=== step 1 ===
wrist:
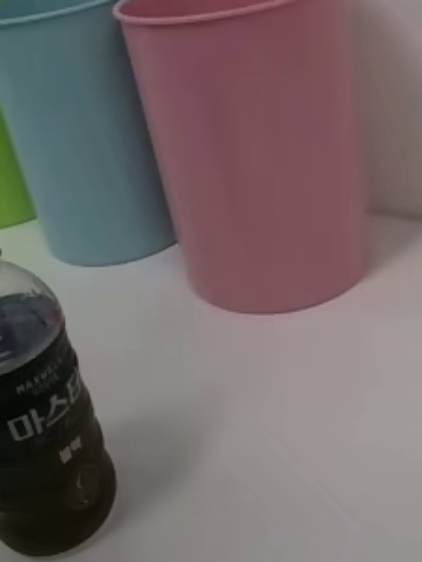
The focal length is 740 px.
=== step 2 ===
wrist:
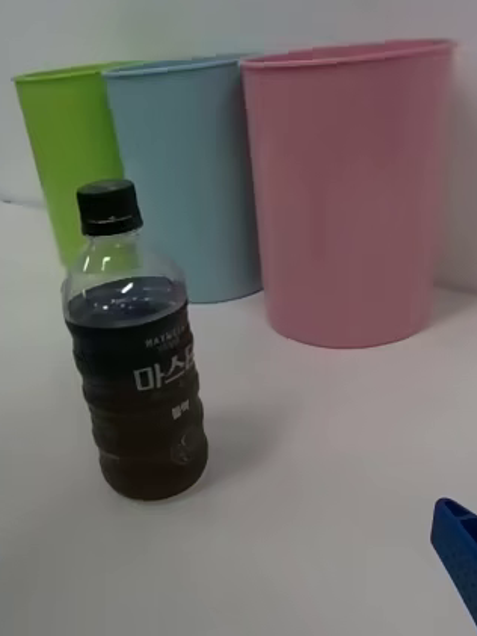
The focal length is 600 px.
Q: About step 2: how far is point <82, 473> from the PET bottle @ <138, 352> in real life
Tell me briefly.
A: roughly 12.3 cm
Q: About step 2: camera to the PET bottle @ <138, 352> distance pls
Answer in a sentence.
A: The camera is 30.3 cm from the PET bottle @ <138, 352>.
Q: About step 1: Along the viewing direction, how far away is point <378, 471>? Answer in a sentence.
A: Point <378, 471> sits about 40.3 cm away.
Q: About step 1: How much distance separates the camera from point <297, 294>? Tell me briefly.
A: Maybe 52.4 cm.
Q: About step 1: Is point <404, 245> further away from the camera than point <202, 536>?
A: Yes
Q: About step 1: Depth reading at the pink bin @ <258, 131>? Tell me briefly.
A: Depth: 45.7 cm.
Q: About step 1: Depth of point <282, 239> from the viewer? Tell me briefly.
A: About 50.0 cm.
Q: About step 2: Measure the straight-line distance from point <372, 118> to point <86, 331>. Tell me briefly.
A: About 24.8 cm.
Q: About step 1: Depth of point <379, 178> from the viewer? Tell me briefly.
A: Somewhere near 60.8 cm.
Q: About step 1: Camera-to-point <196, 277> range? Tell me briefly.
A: Around 55.7 cm.
